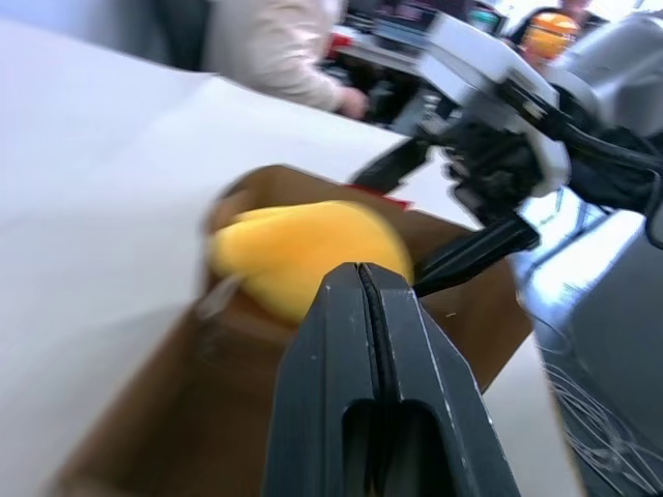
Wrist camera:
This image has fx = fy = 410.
the surface at (521, 147) distance to camera: 7.9 inches
real distance the surface at (560, 178) to the surface at (532, 70): 2.2 inches
sensor-to-surface at (532, 70) distance: 6.8 inches
